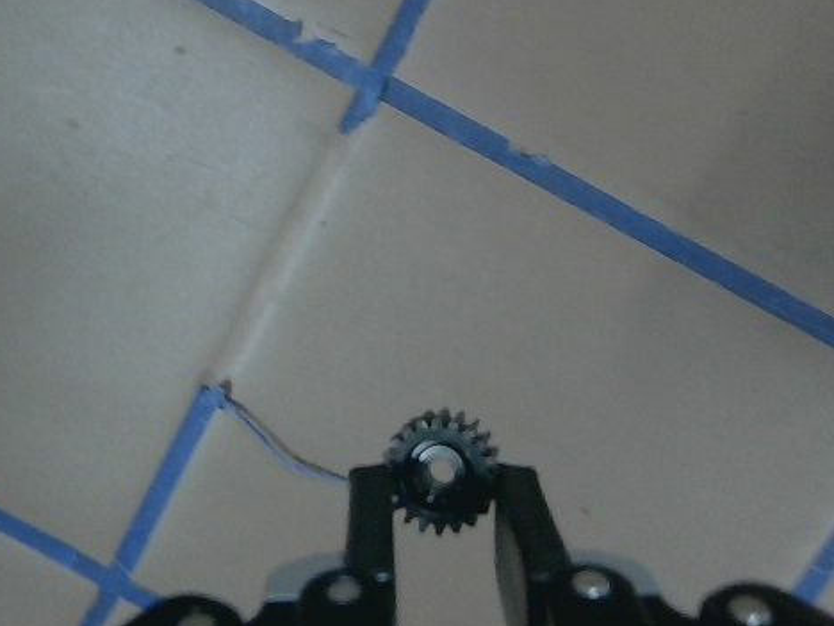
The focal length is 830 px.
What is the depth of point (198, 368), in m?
0.34
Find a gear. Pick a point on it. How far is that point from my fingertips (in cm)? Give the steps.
Where the fingertips would meet: pixel (442, 519), depth ≈ 16.0 cm
Gear: pixel (442, 462), depth ≈ 16.6 cm
Forward = object depth - fingertip depth = 16.6 - 16.0 = 0.6 cm
Right of the fingertips ≈ 0.1 cm
Down from the fingertips ≈ -0.9 cm
Distance = sqrt(forward^2 + right^2 + down^2) = sqrt(0.6^2 + 0.1^2 + (-0.9)^2) = 1.1 cm
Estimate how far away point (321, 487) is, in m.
0.34
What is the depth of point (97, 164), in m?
0.32
